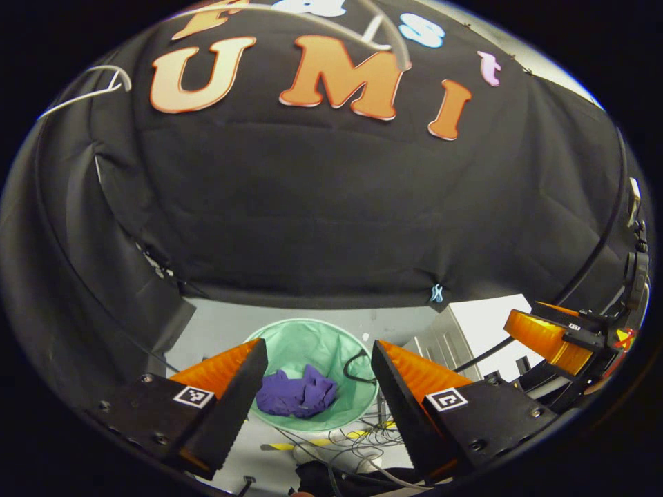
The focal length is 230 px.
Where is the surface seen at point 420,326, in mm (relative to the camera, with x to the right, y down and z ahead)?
(521, 507, 1131)

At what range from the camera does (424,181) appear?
591 mm

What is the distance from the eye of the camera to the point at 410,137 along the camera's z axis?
496 mm

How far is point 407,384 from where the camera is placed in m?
0.086

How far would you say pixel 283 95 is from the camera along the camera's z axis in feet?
1.337

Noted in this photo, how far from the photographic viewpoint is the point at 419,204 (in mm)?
654

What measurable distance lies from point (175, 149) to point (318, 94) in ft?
1.380

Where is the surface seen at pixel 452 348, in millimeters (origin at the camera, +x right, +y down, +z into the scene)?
(358, 331, 514)

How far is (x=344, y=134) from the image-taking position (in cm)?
51.1

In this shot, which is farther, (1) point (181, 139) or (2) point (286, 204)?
(2) point (286, 204)

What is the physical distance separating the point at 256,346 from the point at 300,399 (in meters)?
0.630

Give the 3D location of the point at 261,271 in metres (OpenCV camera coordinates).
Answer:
(-0.290, 0.109, 0.877)

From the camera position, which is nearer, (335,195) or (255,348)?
(255,348)

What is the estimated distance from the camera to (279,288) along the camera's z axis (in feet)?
3.161

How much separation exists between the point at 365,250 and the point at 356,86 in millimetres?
616

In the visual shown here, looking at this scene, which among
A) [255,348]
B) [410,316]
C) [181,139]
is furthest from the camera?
[410,316]

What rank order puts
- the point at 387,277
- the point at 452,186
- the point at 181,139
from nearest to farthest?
the point at 181,139
the point at 452,186
the point at 387,277

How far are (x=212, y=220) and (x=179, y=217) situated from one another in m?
0.120

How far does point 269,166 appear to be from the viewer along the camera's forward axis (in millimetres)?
571

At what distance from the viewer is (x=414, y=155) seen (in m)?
0.535

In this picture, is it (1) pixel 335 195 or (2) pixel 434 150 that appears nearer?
(2) pixel 434 150

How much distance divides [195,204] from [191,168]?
0.471ft

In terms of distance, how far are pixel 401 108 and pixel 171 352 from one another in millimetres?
1311
